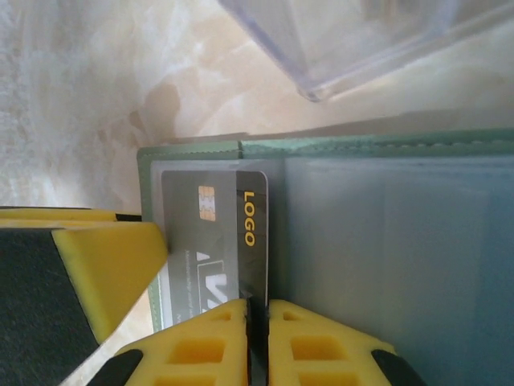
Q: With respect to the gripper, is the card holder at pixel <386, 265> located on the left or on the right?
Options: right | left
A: right
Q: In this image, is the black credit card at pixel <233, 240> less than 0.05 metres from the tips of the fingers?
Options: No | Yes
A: Yes
